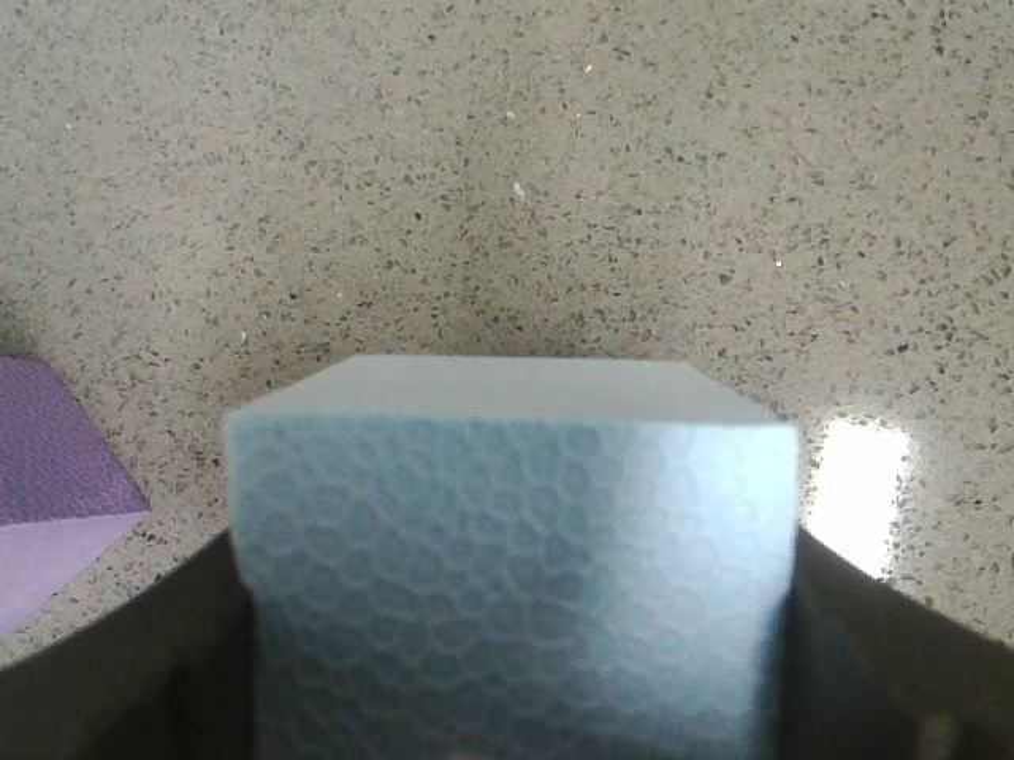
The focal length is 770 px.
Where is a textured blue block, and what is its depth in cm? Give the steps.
Location: (509, 558)
Opposite edges: (238, 558), (791, 558)
Size in pixels = 791 − 238 = 553 px
Physical size ≈ 5.9 cm
Depth = focal length × physical size ÷ size in pixels = 770 × 5.9 ÷ 553 = 8.2 cm
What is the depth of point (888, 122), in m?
0.223
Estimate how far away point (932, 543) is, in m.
0.204
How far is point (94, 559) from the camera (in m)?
0.236
